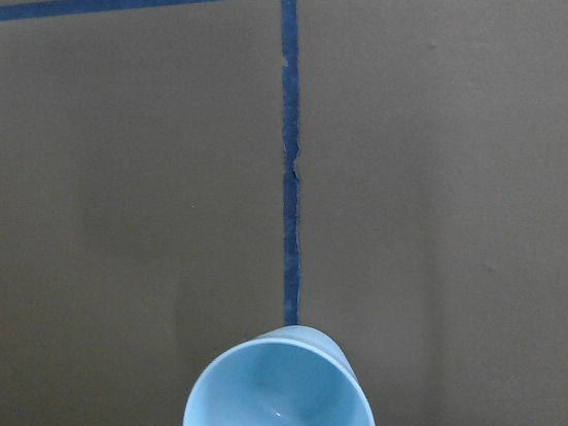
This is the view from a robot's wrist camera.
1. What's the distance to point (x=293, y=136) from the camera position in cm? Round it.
27
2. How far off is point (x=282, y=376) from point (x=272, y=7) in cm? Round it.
21
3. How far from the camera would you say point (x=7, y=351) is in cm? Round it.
30
